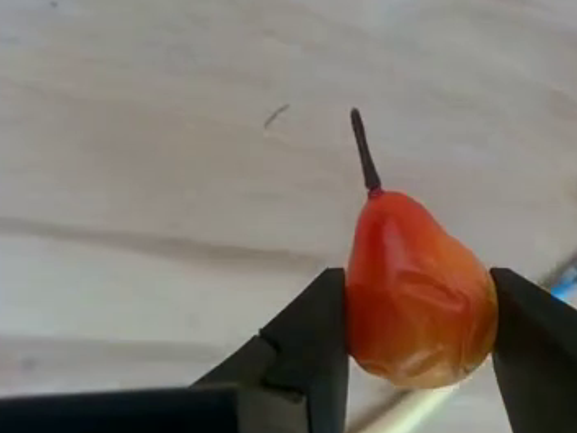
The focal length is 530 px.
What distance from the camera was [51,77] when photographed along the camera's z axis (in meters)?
0.180

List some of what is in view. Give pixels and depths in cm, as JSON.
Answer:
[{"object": "small orange-red pear-shaped fruit", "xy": [415, 290], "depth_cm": 9.0}]

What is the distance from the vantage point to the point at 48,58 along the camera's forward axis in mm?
177

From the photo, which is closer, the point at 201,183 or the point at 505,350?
the point at 505,350

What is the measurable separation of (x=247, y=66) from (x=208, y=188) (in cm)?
4.8

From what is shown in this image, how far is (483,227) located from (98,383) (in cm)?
18.1

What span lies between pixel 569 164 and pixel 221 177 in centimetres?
16.3

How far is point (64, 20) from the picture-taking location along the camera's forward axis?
173mm

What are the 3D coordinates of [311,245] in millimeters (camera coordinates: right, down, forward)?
(11, 12, 227)

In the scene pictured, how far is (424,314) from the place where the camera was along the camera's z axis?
8.8cm

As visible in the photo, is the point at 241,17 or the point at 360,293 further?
the point at 241,17

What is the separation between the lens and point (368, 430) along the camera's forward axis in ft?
0.876

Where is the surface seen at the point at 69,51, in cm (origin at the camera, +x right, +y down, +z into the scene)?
(-6.8, -5.2, 17.7)

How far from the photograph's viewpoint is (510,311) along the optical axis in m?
0.085

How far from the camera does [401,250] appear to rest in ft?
0.310

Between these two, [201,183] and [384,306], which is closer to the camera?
[384,306]

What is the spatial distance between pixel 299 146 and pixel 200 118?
38mm

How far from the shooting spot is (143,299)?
22.1cm
